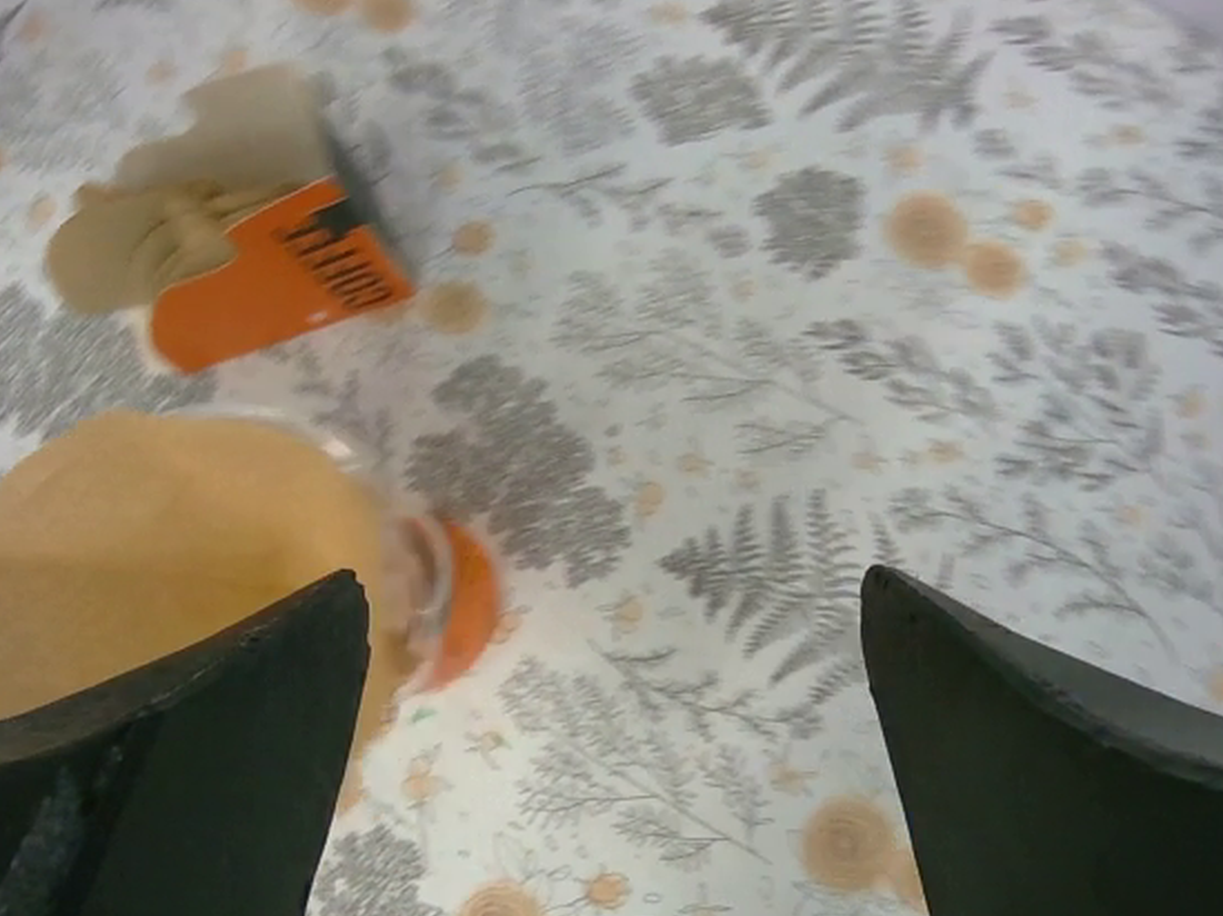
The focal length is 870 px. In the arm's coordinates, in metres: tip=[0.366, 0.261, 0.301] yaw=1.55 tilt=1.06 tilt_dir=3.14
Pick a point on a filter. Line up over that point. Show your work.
Filter: at (147, 552)
Going straight down, the gripper lands at: (634, 629)
Offset right in the picture: about -0.118 m
Offset up in the picture: about 0.015 m
Picture right, in the arm's axes = (cos(yaw), sin(yaw)) = (cos(1.55), sin(1.55)) = (0.021, 1.000)
Picture up, in the arm's axes = (-sin(yaw), cos(yaw)) = (-1.000, 0.021)
Move = offset right * picture right + offset up * picture up = -0.118 * (0.021, 1.000) + 0.015 * (-1.000, 0.021) = (-0.017, -0.118) m
Target = tip + move = (0.366, 0.261) + (-0.017, -0.118) = (0.349, 0.143) m
Distance to move = sqrt((-0.017)^2 + (-0.118)^2) = 0.119 m
Lined up already (within 0.02 m)? 0.119 >= 0.02, so no
